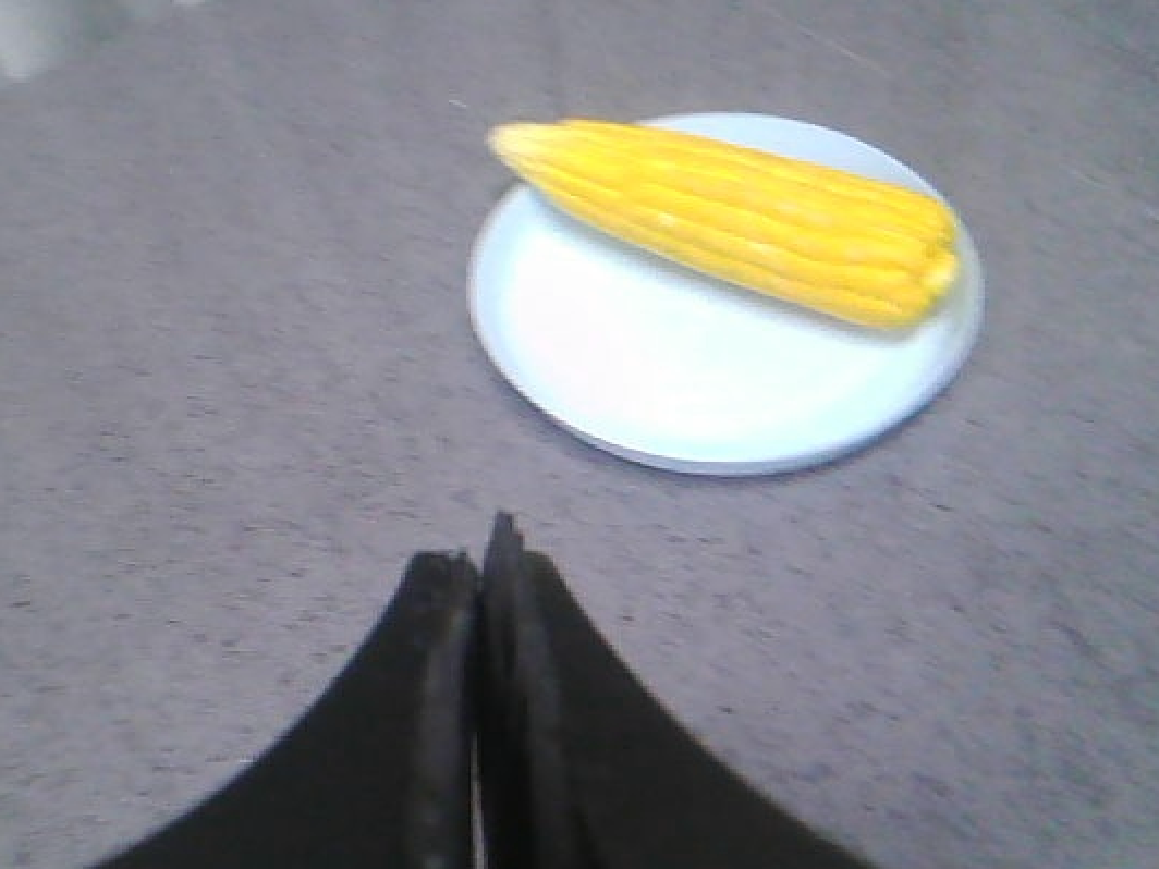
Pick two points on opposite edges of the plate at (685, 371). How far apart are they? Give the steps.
Real size ≈ 17.1 cm
Edges: (472, 319), (965, 356)
Size in pixels = √((965 − 472)² + (356 − 319)²) = 494 px
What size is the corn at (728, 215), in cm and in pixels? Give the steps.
Real size ≈ 18.5 cm
Edges: (497, 153), (956, 276)
Size in pixels = √((956 − 497)² + (276 − 153)²) = 475 px
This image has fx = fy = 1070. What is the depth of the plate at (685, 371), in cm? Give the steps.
Distance = focal length × real size ÷ size in pixels = 1070 × 17.1 ÷ 494 = 37.0 cm
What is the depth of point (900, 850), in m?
0.279
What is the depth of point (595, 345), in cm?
40.7
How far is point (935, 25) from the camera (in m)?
0.508
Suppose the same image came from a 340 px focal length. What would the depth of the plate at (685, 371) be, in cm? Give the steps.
Distance = focal length × real size ÷ size in pixels = 340 × 17.1 ÷ 494 = 11.8 cm
